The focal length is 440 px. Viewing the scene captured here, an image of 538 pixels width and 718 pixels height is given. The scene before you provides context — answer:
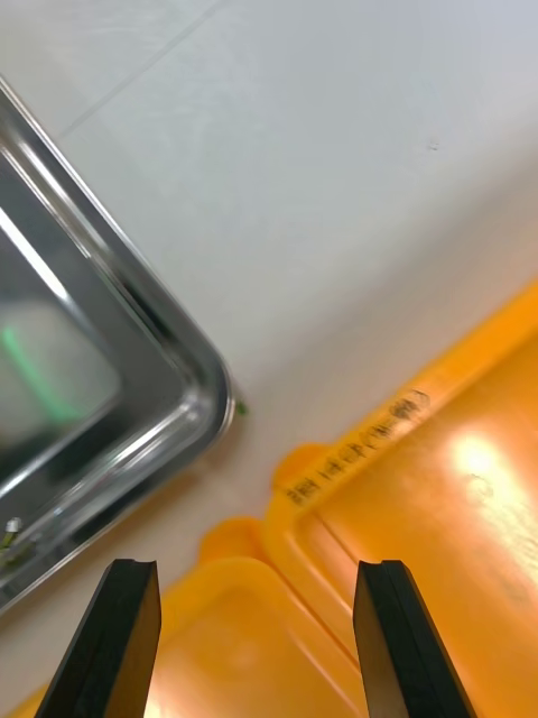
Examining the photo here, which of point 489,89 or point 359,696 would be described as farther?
point 489,89

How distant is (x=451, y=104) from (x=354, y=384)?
175 millimetres

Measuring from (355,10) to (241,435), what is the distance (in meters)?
0.260

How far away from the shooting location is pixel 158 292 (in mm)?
248

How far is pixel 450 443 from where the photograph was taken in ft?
0.871

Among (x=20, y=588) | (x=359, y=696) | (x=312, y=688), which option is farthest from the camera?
(x=312, y=688)

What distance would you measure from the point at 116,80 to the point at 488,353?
0.254m

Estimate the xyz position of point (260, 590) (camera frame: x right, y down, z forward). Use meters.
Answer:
(0.000, 0.108, 0.205)

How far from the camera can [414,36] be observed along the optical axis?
0.843ft

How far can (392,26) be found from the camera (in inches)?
10.11

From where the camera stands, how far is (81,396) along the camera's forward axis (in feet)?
0.876

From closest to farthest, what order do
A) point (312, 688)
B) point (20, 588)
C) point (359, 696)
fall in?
point (359, 696), point (20, 588), point (312, 688)

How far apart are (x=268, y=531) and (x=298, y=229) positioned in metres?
0.169

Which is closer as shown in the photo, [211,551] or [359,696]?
[359,696]

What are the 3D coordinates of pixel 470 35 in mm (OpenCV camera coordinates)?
(124, -190, 257)

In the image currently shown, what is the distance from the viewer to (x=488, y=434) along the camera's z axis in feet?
0.869

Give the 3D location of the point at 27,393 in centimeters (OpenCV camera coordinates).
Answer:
(-14.1, 2.1, 26.7)

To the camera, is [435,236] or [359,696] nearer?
[359,696]

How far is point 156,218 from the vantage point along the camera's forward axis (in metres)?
0.263

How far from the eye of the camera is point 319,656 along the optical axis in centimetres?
20.7

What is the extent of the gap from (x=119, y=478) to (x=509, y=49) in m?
0.341

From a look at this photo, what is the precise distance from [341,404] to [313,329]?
4.9cm

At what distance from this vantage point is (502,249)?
0.263 meters
